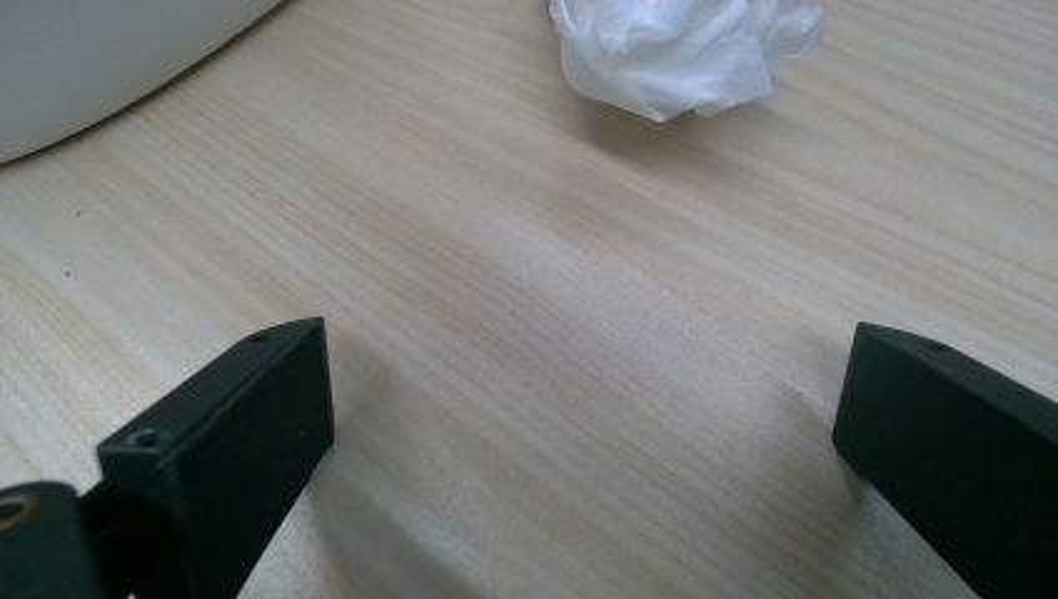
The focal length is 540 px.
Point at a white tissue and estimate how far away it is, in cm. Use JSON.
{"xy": [662, 56], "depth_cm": 9.9}
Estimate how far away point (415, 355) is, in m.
0.105
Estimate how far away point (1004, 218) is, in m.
0.119
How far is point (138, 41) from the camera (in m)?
0.127
